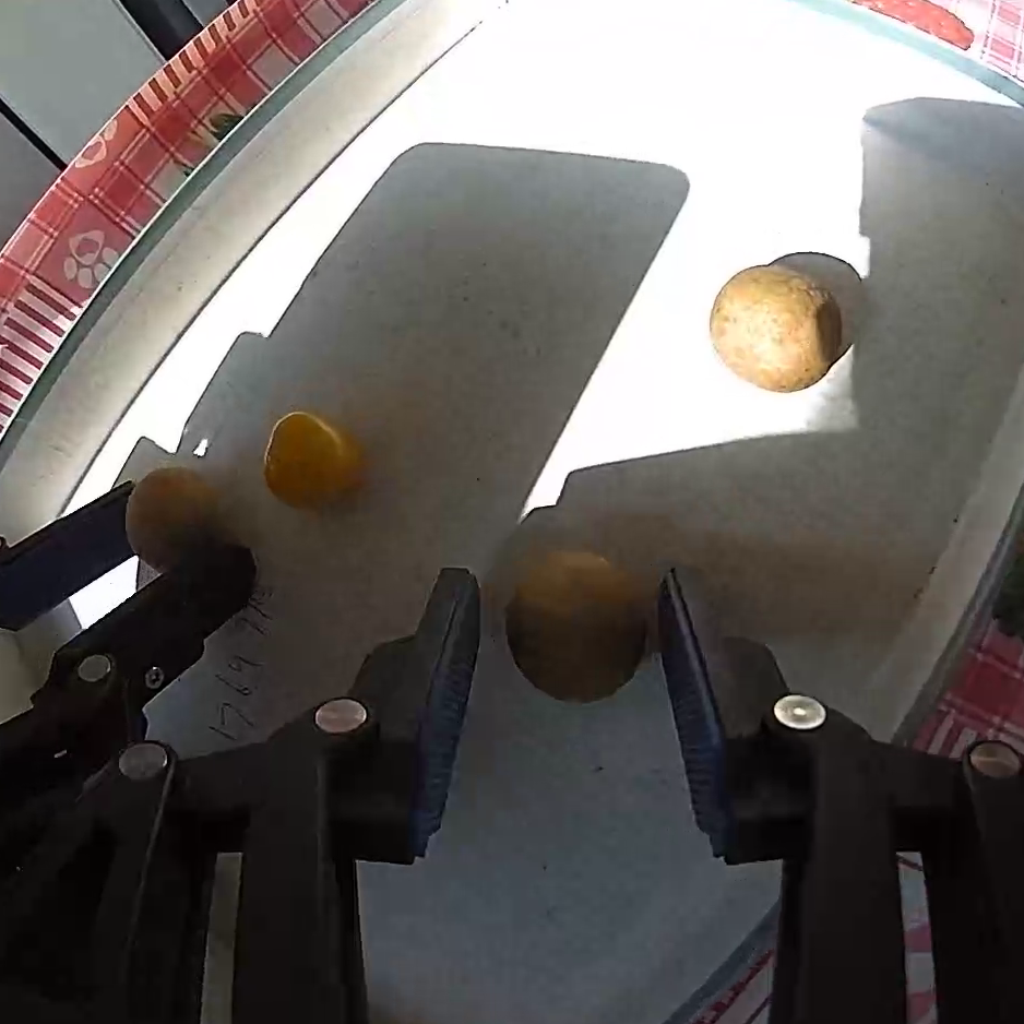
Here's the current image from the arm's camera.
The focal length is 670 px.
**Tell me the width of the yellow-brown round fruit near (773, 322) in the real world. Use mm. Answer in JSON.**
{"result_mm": 26}

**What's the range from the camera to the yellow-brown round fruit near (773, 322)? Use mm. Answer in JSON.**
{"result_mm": 122}

